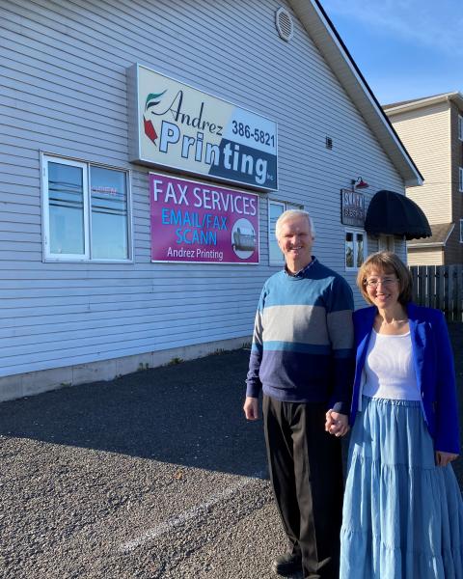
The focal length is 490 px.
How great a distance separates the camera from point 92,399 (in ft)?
19.6

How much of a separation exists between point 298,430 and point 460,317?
1455 centimetres

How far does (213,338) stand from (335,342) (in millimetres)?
6537

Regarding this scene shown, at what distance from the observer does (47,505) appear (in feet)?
11.0

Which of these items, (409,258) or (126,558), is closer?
(126,558)

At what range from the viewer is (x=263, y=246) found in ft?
33.4

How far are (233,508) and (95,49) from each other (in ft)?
20.7

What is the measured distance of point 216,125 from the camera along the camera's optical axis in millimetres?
8758

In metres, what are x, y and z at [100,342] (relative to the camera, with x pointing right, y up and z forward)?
(-1.84, -0.74, 6.96)

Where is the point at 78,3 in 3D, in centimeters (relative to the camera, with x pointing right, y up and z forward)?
(-209, 391, 675)

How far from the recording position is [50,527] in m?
3.09

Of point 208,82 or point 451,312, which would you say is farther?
point 451,312

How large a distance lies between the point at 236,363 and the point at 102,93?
462 cm

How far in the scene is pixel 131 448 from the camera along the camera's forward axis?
14.5 feet

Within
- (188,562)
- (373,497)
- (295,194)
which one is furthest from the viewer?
(295,194)

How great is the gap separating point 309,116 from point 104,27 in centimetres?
590

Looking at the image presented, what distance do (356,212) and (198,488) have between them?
11252 mm

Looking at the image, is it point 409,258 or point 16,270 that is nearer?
point 16,270

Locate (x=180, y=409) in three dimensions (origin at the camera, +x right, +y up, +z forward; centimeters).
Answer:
(-58, -136, 560)

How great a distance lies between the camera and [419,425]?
2230mm

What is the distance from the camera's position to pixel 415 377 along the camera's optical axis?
2.24 meters

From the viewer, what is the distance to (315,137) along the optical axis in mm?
11914

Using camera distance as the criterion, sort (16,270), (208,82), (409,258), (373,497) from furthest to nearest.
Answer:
(409,258)
(208,82)
(16,270)
(373,497)
